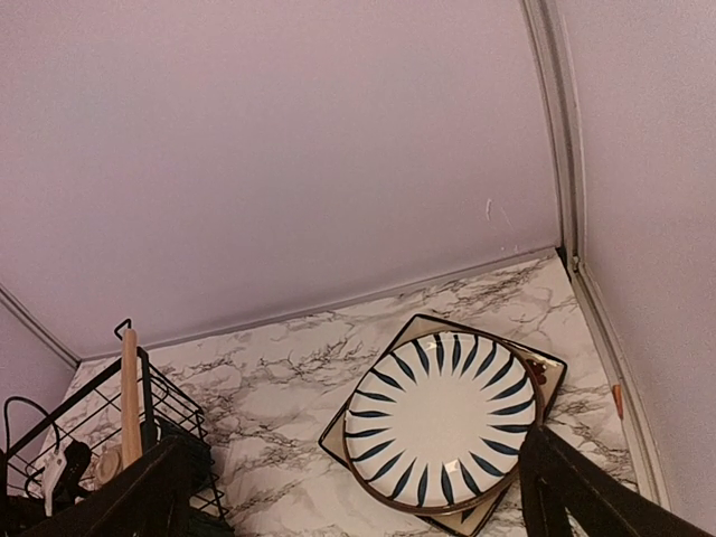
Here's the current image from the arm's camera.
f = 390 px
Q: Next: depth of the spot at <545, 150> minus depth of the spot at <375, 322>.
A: -12.6 centimeters
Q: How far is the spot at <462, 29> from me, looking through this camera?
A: 33.8 centimeters
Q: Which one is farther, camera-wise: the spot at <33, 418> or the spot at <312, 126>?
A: The spot at <33, 418>
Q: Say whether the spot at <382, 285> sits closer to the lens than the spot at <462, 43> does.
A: No
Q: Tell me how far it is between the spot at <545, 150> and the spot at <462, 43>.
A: 17.0 centimeters
